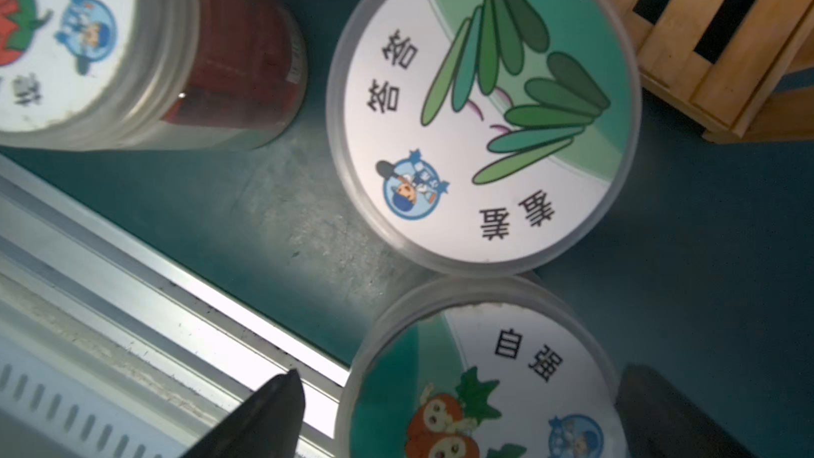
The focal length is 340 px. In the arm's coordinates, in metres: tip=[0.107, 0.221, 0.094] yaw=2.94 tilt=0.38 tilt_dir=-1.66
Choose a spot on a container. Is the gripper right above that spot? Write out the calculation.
Container: at (491, 421)
Going straight down, the gripper lands at: (454, 396)
Offset right in the image ≈ 0.010 m
Offset up in the image ≈ -0.004 m
Image right, in the arm's axes = (cos(yaw), sin(yaw)) = (cos(2.94), sin(2.94)) = (-0.980, 0.200)
Image up, in the arm's axes = (-sin(yaw), cos(yaw)) = (-0.200, -0.980)
Move = offset right · image right + offset up · image up = 0.010 · (-0.980, 0.200) + (-0.004) · (-0.200, -0.980) = (-0.009, 0.006) m
Goal = tip + move = (0.107, 0.221) + (-0.009, 0.006) = (0.098, 0.227) m
Distance to move = √((-0.009)² + 0.006²) = 0.011 m
Lined up (within 0.02 m)? 0.011 < 0.02, so yes
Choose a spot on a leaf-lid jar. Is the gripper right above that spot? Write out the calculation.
Leaf-lid jar: at (483, 104)
Going straight down, the gripper lands at: (454, 396)
Offset right in the image ≈ 0.007 m
Offset up in the image ≈ 0.076 m
Image right, in the arm's axes = (cos(yaw), sin(yaw)) = (cos(2.94), sin(2.94)) = (-0.980, 0.200)
Image up, in the arm's axes = (-sin(yaw), cos(yaw)) = (-0.200, -0.980)
Move = offset right · image right + offset up · image up = 0.007 · (-0.980, 0.200) + 0.076 · (-0.200, -0.980) = (-0.022, -0.073) m
Goal = tip + move = (0.107, 0.221) + (-0.022, -0.073) = (0.085, 0.148) m
Distance to move = √((-0.022)² + (-0.073)²) = 0.076 m
Lined up (within 0.02 m)? 0.076 ≥ 0.02, so no
